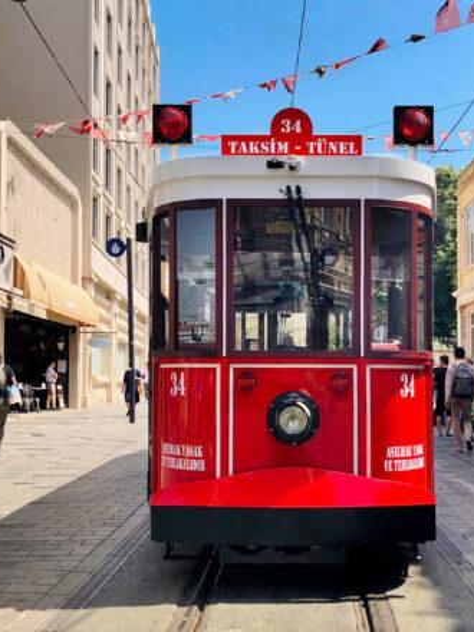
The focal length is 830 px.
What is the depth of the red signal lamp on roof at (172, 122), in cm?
607.4
